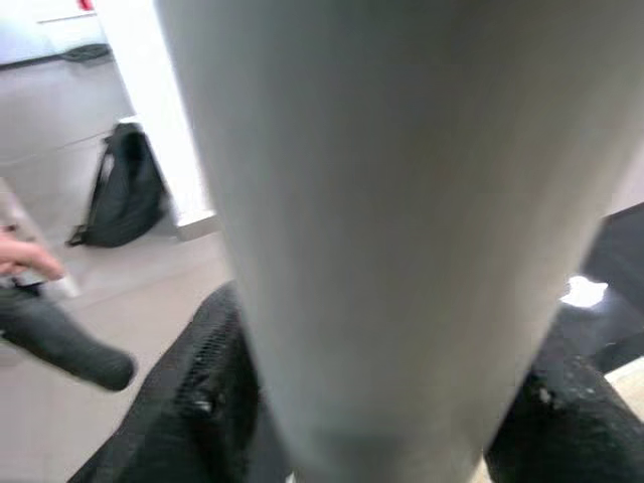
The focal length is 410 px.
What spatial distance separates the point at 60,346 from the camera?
170mm

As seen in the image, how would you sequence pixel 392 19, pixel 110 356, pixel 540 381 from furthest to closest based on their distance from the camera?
1. pixel 110 356
2. pixel 540 381
3. pixel 392 19

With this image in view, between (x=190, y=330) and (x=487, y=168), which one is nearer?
(x=487, y=168)

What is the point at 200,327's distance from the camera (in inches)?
2.74

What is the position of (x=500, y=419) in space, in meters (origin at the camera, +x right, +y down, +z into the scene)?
(0.028, 0.029, 0.065)

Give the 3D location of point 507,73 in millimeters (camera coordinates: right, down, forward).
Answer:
(17, -16, 37)

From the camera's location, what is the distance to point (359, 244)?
0.047 metres

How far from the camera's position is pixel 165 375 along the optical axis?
0.206 feet

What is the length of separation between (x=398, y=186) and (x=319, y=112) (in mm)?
11

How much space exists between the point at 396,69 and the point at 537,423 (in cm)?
5.5

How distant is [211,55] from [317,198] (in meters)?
0.018

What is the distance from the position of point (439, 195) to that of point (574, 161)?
0.015 m

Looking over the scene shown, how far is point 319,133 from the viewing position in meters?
0.041

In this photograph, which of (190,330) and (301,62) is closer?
(301,62)

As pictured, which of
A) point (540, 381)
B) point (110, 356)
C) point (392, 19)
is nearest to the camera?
point (392, 19)

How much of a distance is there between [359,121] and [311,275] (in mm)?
20

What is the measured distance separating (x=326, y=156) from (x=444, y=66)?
0.014m

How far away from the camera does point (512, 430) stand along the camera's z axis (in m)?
0.064

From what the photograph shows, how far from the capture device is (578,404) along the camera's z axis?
5.9cm

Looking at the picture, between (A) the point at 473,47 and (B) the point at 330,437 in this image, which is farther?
(B) the point at 330,437

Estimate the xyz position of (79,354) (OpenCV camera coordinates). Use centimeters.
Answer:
(-10.6, 4.9, 17.4)

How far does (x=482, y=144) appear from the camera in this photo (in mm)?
41

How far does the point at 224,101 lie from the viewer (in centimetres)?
4.3
